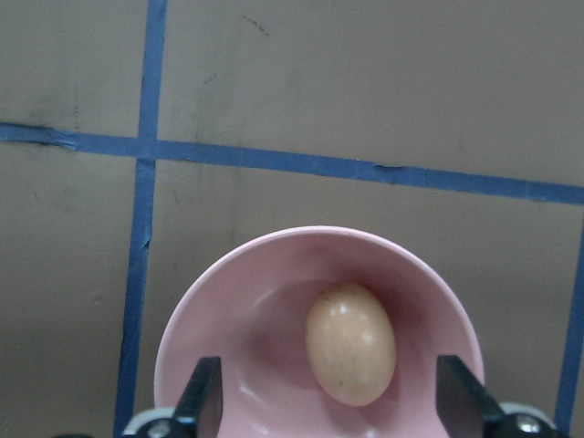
With the gripper as reference, the egg sits to the right.
From the look of it, the egg is 192 mm from the camera.
